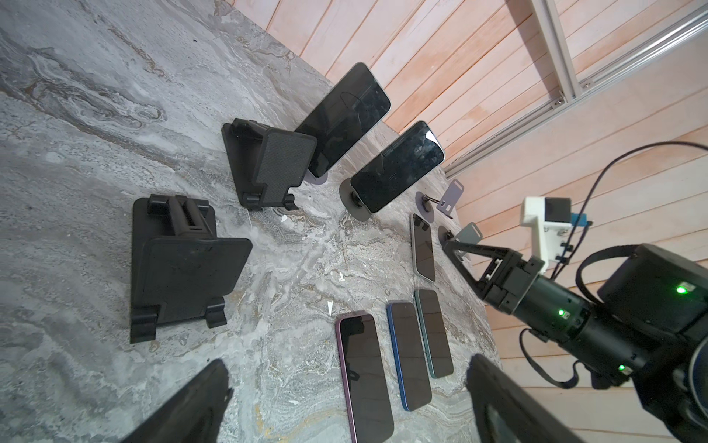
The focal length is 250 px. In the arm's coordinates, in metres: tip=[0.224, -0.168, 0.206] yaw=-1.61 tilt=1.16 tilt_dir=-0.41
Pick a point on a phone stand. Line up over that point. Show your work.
Phone stand: at (188, 265)
Spot straight below the gripper: (202, 386)
Error right in the picture ~ -0.049 m
Error up in the picture ~ 0.069 m
Picture right, in the arm's axes = (cos(yaw), sin(yaw)) = (cos(-1.61), sin(-1.61)) = (-0.039, -0.999)
Picture up, in the arm's axes = (-sin(yaw), cos(yaw)) = (0.999, -0.039)
Move = error right * picture right + error up * picture up = -0.049 * (-0.039, -0.999) + 0.069 * (0.999, -0.039) = (0.071, 0.046) m
Goal = tip + move = (0.224, -0.168) + (0.071, 0.046) = (0.295, -0.122) m
Distance to move = sqrt(0.071**2 + 0.046**2) = 0.085 m
Lined up before moving (within 0.02 m)? 0.085 >= 0.02, so no
